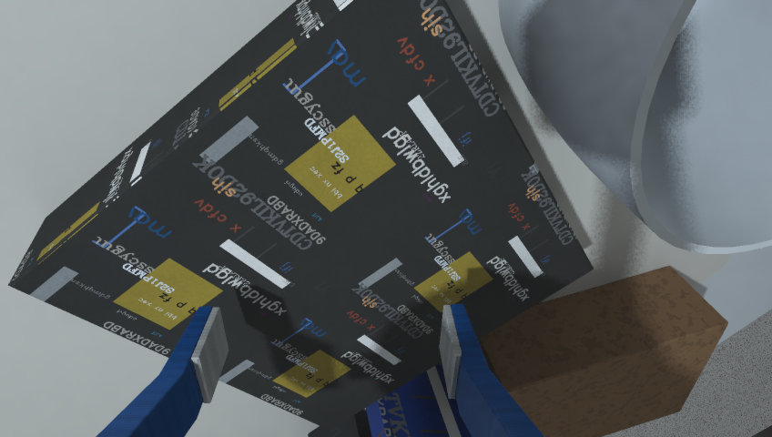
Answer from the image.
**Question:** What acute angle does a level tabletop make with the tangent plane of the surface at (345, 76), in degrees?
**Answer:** Approx. 0°.

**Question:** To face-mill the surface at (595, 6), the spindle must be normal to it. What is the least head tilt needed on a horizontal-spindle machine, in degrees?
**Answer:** Approx. 2°.

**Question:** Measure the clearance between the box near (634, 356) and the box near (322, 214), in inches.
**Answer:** Approx. 1.3 in.

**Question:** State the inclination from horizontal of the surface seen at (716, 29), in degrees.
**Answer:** Approx. 76°.

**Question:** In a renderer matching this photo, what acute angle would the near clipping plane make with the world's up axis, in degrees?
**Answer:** Approx. 50°.

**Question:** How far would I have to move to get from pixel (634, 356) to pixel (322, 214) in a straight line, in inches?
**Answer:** Approx. 6.9 in.

